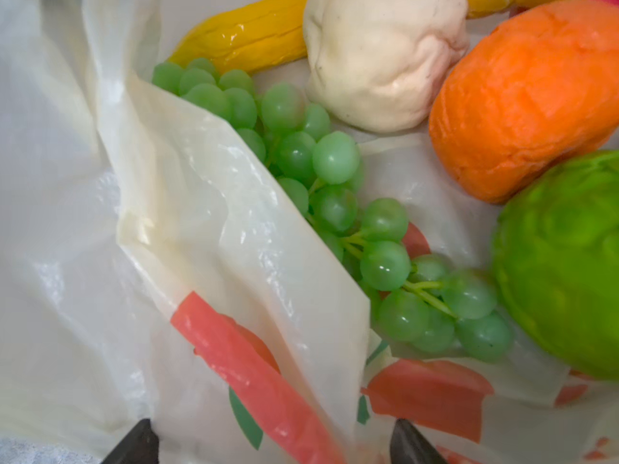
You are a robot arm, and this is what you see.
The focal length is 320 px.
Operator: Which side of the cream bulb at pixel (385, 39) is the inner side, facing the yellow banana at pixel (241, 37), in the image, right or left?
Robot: left
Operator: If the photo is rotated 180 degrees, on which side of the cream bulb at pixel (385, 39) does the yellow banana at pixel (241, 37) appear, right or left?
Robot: right
